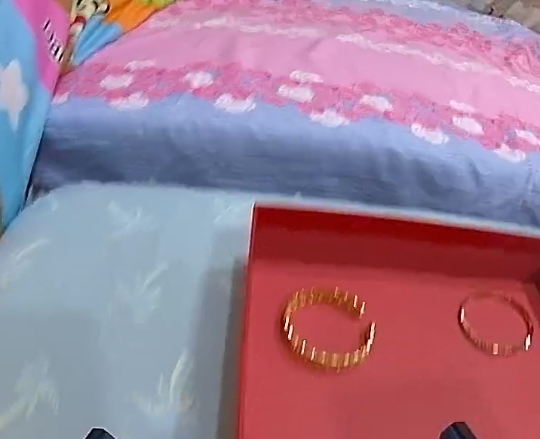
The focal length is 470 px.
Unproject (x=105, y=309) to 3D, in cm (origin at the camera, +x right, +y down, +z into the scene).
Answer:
(-10.5, 5.5, 27.8)

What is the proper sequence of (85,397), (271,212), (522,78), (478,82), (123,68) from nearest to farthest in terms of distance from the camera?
(85,397) < (271,212) < (123,68) < (478,82) < (522,78)

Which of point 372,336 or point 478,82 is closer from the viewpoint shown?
point 372,336

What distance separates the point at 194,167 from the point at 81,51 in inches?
10.26

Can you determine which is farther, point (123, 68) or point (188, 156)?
point (123, 68)

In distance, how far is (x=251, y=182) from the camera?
429mm

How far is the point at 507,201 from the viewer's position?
0.422 metres

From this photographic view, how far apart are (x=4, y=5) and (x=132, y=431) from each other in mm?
374

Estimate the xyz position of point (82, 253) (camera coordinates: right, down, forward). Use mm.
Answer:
(-137, 21, 320)

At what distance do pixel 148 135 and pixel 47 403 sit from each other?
0.873 feet

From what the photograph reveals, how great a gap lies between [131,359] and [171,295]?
0.182 feet

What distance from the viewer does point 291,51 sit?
0.602 meters

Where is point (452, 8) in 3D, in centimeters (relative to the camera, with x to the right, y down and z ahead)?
(43.5, -53.6, 99.9)

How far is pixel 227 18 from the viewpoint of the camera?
0.724 m

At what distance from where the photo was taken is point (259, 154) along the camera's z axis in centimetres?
42.0

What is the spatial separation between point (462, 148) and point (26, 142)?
1.359 feet

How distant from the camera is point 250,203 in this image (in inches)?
15.07

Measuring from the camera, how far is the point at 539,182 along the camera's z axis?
418 millimetres

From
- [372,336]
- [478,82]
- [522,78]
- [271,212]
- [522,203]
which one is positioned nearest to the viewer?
[372,336]

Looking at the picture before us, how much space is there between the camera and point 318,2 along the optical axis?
89.6 centimetres

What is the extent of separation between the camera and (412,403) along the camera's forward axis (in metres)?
0.239

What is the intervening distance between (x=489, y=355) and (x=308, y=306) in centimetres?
12.5

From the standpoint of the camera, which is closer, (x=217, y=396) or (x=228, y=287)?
(x=217, y=396)
